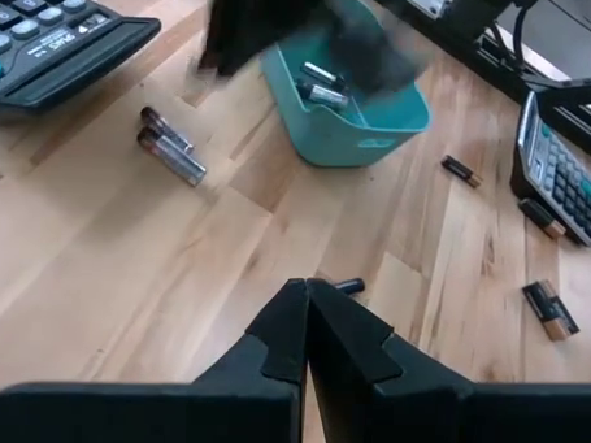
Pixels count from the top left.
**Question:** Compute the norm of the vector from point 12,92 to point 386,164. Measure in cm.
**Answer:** 28.2 cm

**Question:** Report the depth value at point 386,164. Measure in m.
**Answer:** 0.377 m

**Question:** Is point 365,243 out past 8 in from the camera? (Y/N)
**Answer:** Y

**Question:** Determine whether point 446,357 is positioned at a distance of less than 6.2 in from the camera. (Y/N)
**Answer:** N

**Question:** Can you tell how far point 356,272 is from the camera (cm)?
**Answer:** 30.2 cm

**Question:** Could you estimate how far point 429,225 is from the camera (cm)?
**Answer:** 36.2 cm

